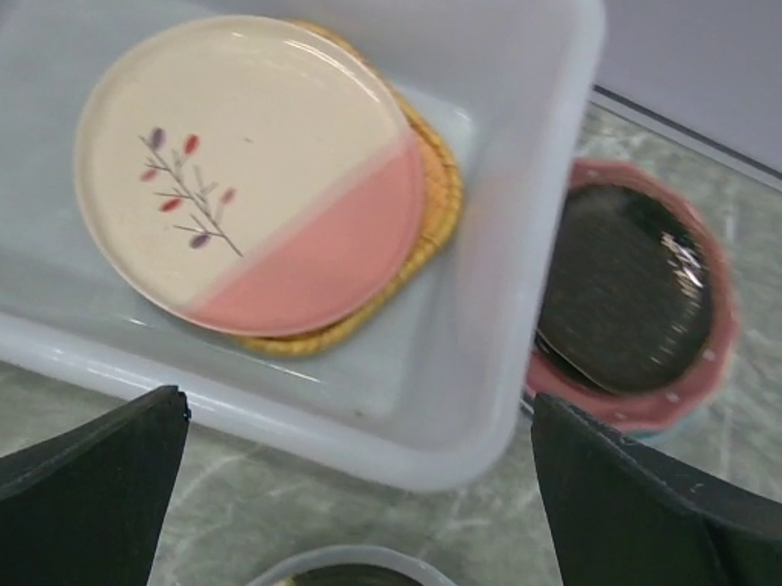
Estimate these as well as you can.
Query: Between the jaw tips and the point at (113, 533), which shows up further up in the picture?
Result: the jaw tips
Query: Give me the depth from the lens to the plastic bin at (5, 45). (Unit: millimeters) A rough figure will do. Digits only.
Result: 391
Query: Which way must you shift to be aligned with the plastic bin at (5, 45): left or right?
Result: left
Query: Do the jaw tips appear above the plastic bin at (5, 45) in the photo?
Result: no
